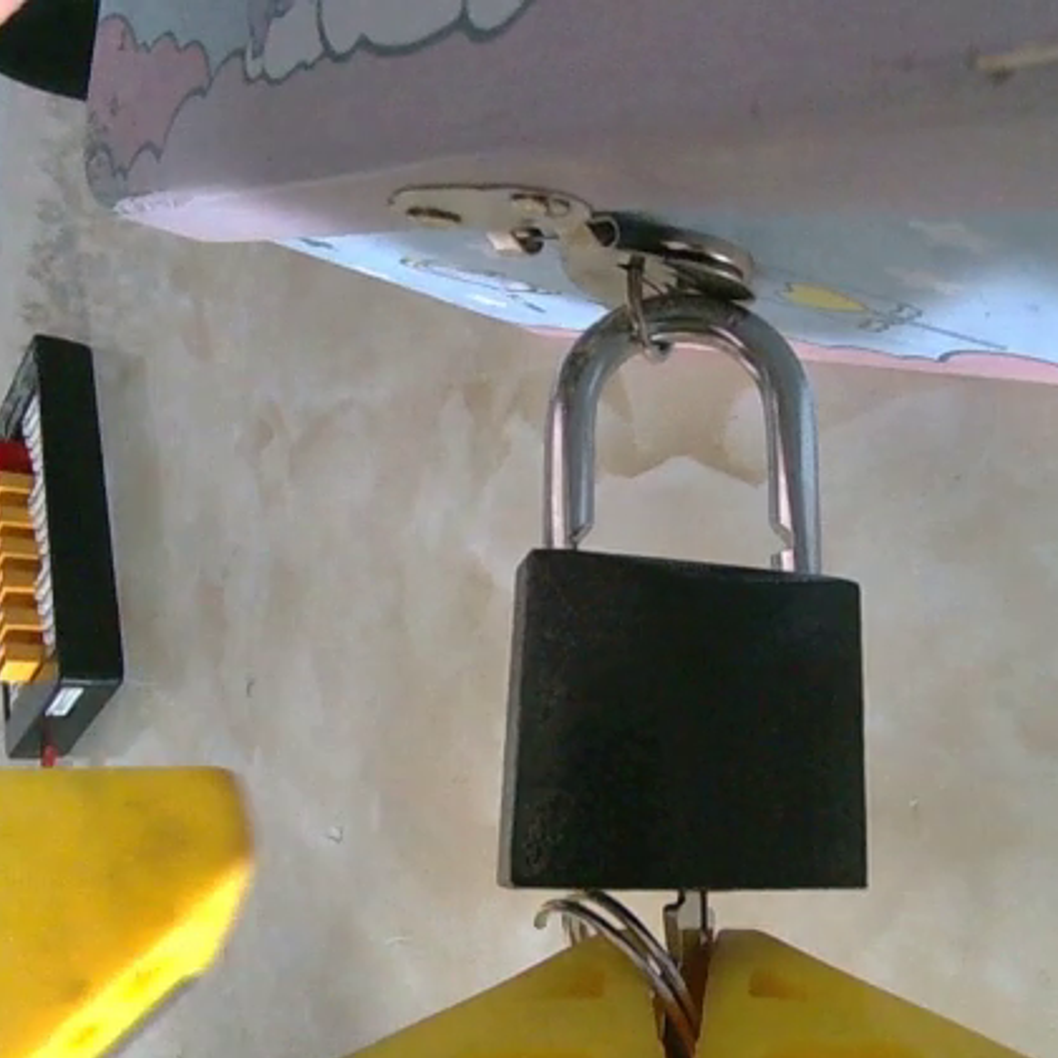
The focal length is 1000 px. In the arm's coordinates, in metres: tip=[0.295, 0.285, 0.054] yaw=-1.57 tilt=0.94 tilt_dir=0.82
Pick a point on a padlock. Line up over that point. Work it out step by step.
Padlock: pixel (688, 693)
Going straight down, the gripper lands at: (906, 929)
Gap right in the picture ≈ 0.011 m, after correcting for the viewing angle (in raw pixels, the point is left of the landing spot)
Gap up in the picture ≈ 0.027 m
Picture right, in the arm's axes = (cos(yaw), sin(yaw)) = (cos(-1.57), sin(-1.57)) = (0.001, -1.000)
Picture up, in the arm's axes = (-sin(yaw), cos(yaw)) = (1.000, 0.001)
Move = gap right × picture right + gap up × picture up = 0.011 × (0.001, -1.000) + 0.027 × (1.000, 0.001) = (0.027, -0.011) m
New position = tip + move = (0.295, 0.285) + (0.027, -0.011) = (0.322, 0.274) m
Length of the move = √(0.027² + (-0.011)²) = 0.029 m
Lined up to begin with (within 0.02 m)? 0.029 ≥ 0.02, so no
